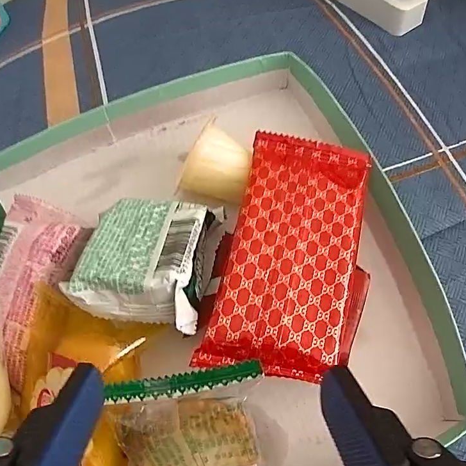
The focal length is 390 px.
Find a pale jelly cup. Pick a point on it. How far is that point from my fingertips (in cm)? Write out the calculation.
Where the fingertips would meet: pixel (211, 373), depth ≈ 12.9 cm
Pale jelly cup: pixel (211, 163), depth ≈ 18.7 cm
Ahead = object depth − fingertip depth = 18.7 − 12.9 = 5.8 cm
Right of the fingertips ≈ 0.1 cm
Down from the fingertips ≈ -8.6 cm
Total distance = √(ahead² + right² + down²) = √(5.8² + 0.1² + (-8.6)²) = 10.4 cm
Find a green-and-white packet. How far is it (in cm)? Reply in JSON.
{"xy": [137, 259], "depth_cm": 16.3}
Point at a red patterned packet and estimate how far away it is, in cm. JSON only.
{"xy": [291, 256], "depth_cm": 16.1}
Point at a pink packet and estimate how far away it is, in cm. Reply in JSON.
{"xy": [38, 249], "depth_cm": 18.0}
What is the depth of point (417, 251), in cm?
16.8
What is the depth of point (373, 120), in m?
0.23
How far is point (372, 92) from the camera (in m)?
0.23
